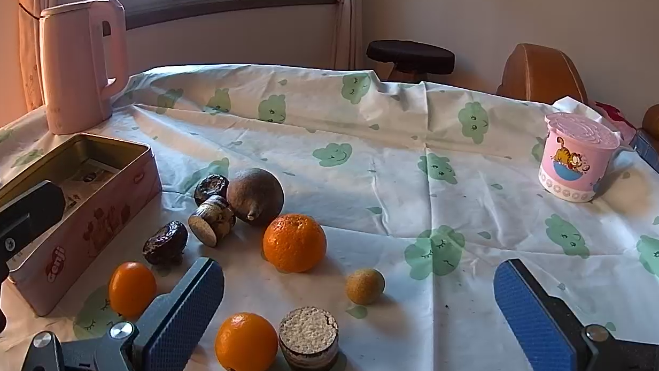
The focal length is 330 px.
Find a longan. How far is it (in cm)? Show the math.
Pixel: (365, 285)
Endpoints: (345, 287), (385, 287)
Size in the image = 385 - 345 = 40 px
True size: about 2.6 cm
Depth = focal length * true size / size in the image = 330 * 2.6 / 40 = 21.4 cm
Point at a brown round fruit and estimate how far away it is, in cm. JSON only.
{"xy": [255, 196], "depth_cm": 25.1}
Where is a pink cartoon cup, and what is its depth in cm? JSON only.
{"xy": [576, 164], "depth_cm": 31.7}
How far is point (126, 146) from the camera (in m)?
0.29
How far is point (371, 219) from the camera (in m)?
0.29
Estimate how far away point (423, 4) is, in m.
2.27
